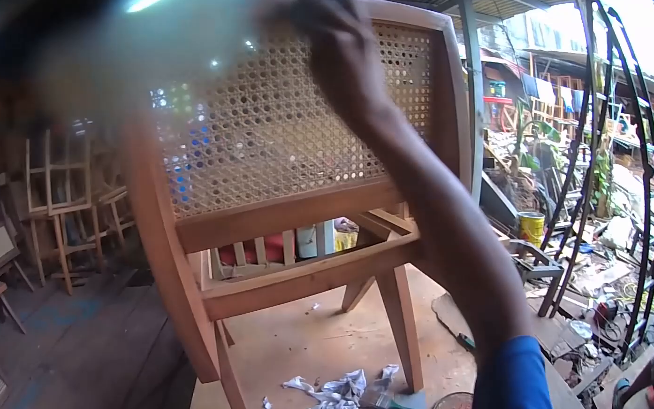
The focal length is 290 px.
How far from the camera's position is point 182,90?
0.909ft

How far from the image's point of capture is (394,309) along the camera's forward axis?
0.69 metres

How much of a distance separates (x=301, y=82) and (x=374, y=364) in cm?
77.3

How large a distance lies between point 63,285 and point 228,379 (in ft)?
7.80

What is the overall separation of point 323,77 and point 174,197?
0.742 ft

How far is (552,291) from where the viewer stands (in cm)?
136.6

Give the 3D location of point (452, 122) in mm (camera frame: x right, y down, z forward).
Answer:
(197, -127, 407)

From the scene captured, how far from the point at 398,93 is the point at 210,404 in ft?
2.79

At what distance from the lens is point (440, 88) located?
41.0 cm

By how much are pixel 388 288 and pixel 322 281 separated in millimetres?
299

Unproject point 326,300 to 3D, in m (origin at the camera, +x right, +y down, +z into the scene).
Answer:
(0.005, 0.379, 1.095)

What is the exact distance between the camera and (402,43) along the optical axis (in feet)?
1.23

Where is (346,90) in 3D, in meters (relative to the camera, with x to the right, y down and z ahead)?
(0.021, -0.110, 0.263)

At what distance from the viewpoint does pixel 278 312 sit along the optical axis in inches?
41.02

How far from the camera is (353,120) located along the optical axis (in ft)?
0.91

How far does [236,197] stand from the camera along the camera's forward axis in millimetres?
360

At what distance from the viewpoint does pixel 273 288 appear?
0.44 metres

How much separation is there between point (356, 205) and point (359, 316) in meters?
0.68
